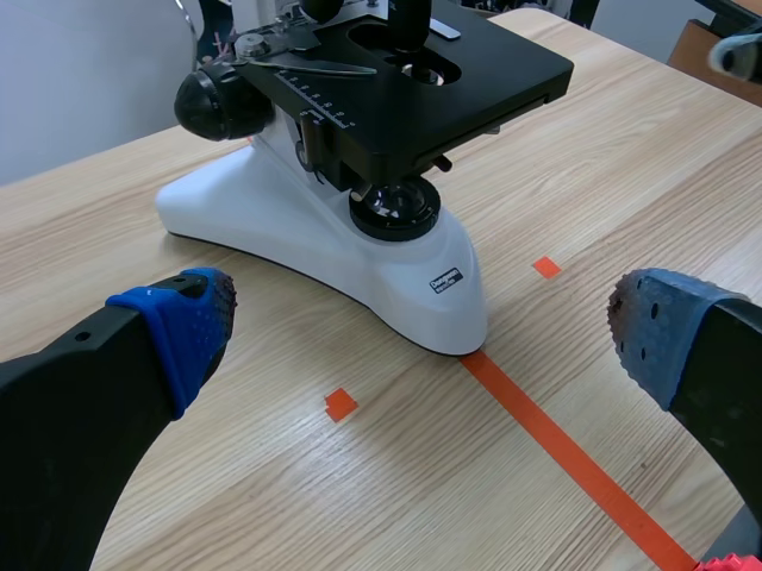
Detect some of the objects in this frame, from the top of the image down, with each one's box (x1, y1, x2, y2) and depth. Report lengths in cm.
- white and black microscope: [156, 0, 573, 356], 22.9 cm
- orange tape: [532, 256, 561, 278], 40.4 cm
- orange tape: [461, 351, 697, 571], 27.2 cm
- orange tape: [325, 388, 357, 422], 32.1 cm

